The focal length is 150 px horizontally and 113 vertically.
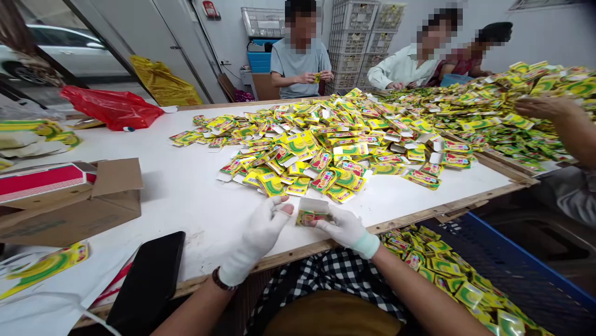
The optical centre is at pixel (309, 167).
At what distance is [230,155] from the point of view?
0.586 m

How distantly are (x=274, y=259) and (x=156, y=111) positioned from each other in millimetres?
1198

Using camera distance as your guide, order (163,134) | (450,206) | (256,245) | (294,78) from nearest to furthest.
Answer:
(256,245)
(450,206)
(163,134)
(294,78)

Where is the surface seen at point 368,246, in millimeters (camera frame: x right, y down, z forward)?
(102, 181, 255)

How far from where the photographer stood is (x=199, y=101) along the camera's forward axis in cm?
192.4

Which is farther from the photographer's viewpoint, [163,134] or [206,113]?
[206,113]

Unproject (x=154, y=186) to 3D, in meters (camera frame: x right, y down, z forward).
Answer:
(-0.486, 0.081, 0.467)

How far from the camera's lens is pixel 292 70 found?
115.8 cm

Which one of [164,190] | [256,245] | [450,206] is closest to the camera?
[256,245]

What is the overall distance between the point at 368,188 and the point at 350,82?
9.443 feet

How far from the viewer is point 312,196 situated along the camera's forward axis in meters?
0.442

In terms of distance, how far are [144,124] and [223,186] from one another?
29.95 inches

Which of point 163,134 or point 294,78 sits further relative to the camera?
point 294,78

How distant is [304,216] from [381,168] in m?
0.341

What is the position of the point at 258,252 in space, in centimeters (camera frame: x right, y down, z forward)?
(-7.4, 16.9, 22.0)

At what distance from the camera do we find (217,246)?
33.2 centimetres

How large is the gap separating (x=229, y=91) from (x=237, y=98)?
0.711 ft

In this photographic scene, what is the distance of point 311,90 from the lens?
1318 millimetres

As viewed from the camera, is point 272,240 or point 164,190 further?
point 164,190

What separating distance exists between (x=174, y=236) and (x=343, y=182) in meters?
0.446

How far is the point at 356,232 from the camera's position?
0.267 meters

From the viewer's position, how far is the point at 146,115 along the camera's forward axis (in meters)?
0.789

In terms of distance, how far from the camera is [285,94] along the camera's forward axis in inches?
54.03
